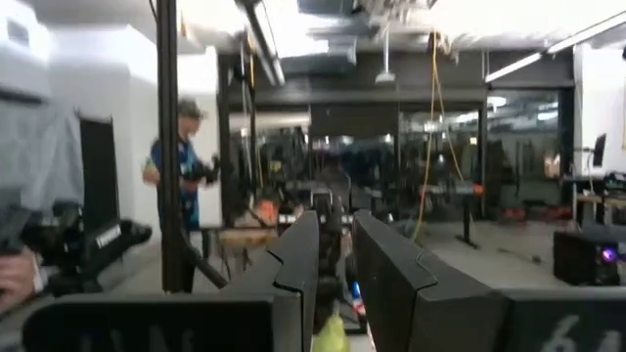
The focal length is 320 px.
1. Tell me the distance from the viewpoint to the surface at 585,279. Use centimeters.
270.8 cm
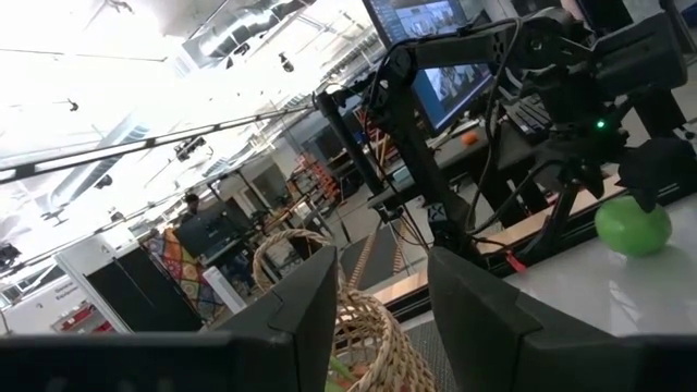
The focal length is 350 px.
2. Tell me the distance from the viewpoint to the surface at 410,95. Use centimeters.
57.8 cm
